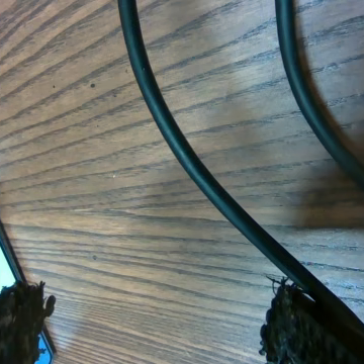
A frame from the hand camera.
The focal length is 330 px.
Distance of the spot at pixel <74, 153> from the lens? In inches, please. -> 6.0 in
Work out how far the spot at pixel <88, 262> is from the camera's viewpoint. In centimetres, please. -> 17.4 cm
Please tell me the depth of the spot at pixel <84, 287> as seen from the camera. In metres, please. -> 0.184 m
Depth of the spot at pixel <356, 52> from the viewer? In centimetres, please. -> 9.3 cm
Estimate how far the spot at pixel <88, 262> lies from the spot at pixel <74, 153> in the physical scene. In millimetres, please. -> 61 mm
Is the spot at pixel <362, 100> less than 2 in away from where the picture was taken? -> no
